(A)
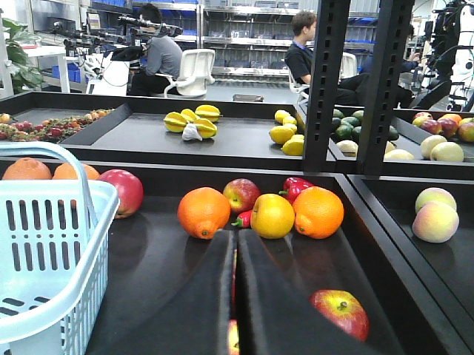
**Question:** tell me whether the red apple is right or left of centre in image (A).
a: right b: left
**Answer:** a

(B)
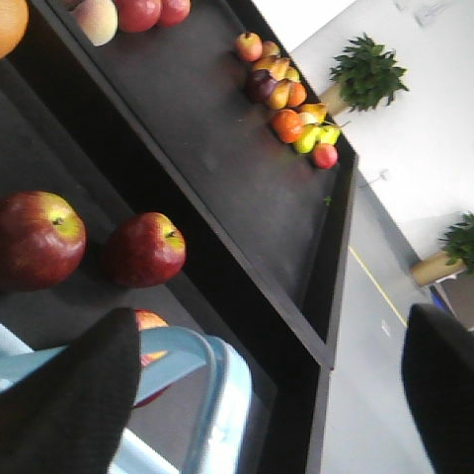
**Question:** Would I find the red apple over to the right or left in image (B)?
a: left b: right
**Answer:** a

